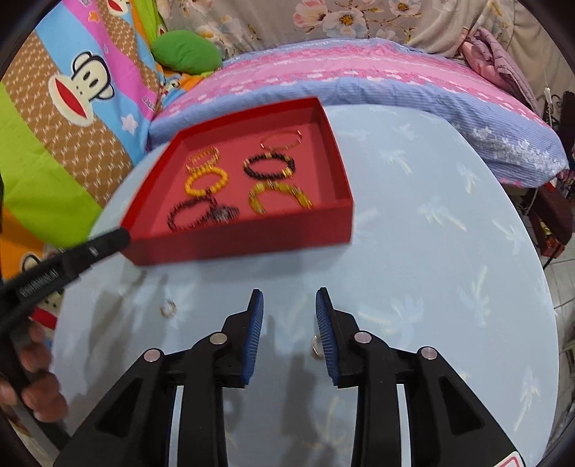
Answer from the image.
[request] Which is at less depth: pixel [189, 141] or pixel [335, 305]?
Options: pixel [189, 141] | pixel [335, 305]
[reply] pixel [335, 305]
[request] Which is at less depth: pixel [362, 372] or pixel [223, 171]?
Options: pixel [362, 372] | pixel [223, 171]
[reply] pixel [362, 372]
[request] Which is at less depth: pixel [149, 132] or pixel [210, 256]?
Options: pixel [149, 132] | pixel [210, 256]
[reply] pixel [210, 256]
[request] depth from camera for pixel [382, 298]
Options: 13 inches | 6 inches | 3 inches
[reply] 6 inches
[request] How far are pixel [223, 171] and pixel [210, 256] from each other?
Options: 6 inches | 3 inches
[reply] 6 inches
